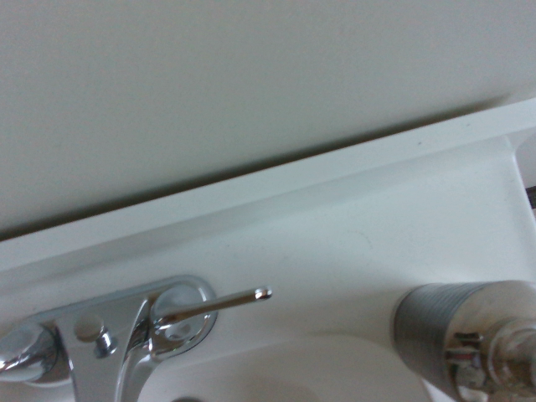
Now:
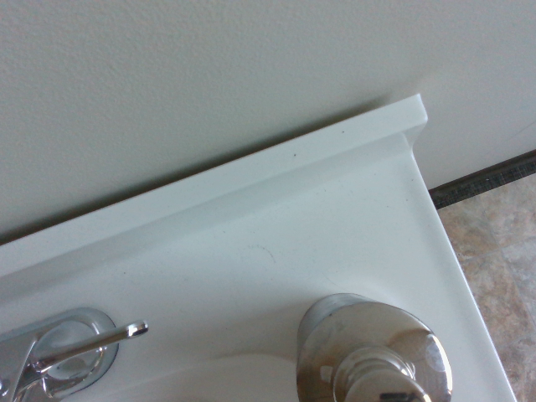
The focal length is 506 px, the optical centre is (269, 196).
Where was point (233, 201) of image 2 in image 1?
[342, 184]
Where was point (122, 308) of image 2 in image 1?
[223, 279]
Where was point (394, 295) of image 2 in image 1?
hidden
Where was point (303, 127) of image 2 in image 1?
[422, 118]
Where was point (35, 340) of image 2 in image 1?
[146, 301]
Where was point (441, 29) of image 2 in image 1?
out of view
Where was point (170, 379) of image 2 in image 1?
[264, 351]
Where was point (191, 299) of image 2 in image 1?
[289, 276]
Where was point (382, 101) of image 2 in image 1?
[500, 100]
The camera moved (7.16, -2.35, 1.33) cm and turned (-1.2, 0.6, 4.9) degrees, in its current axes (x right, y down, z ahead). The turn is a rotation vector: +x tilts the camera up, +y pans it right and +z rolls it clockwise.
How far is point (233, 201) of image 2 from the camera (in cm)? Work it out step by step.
Same point in image 1: (342, 184)
Lens distortion: small
With the camera's turn undone = (342, 184) rotated by (1.2, -0.6, -4.9) degrees = (335, 167)
Parallax in x = 335 - 233 = 102 px
Pixels from centre = 335 - 269 = 66 px
Depth = (focal length * move right - pixels from centre * move ahead) / parallax = (506 * 7.16 - 66 * 1.33) / 102 = (3622.96 - 87.78) / 102 = 3535.18 / 102 = 34.7 cm
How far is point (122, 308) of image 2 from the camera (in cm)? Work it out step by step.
Same point in image 1: (223, 279)
Lens distortion: small
With the camera's turn undone = (223, 279) rotated by (1.2, -0.6, -4.9) degrees = (225, 272)
Parallax in x = 225 - 122 = 103 px
Pixels from centre = 225 - 269 = -44 px
Depth = (focal length * move right - pixels from centre * move ahead) / parallax = (506 * 7.16 - (-44) * 1.33) / 103 = (3622.96 - (-58.52)) / 103 = 3681.48 / 103 = 35.7 cm
